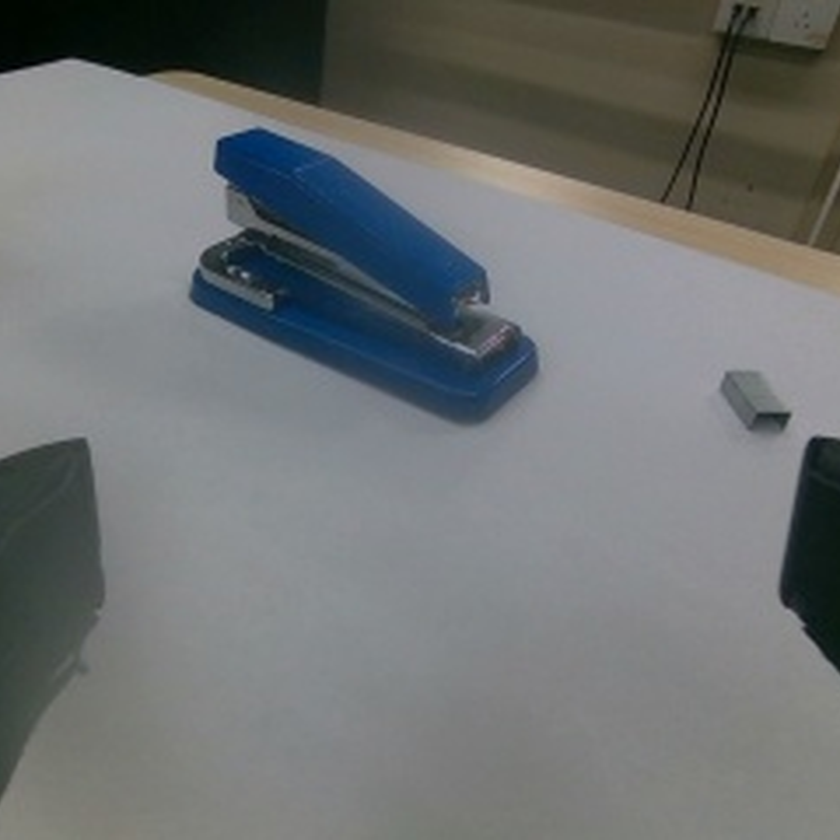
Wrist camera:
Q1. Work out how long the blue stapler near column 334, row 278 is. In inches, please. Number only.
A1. 5.0

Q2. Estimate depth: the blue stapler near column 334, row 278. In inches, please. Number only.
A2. 10.6

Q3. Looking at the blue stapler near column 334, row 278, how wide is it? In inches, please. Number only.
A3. 2.3

